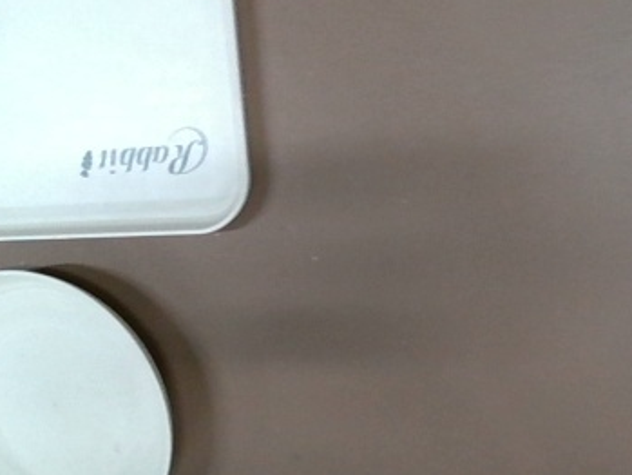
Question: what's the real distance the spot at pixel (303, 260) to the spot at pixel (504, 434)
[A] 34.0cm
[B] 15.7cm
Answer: [B] 15.7cm

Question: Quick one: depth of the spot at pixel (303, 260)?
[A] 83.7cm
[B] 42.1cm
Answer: [B] 42.1cm

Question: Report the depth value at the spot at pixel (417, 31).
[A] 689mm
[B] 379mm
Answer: [B] 379mm

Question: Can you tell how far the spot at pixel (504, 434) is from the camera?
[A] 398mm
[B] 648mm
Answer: [A] 398mm

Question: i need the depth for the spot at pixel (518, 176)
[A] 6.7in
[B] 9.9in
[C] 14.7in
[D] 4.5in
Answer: [C] 14.7in

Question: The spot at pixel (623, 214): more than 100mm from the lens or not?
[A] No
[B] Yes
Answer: [B] Yes

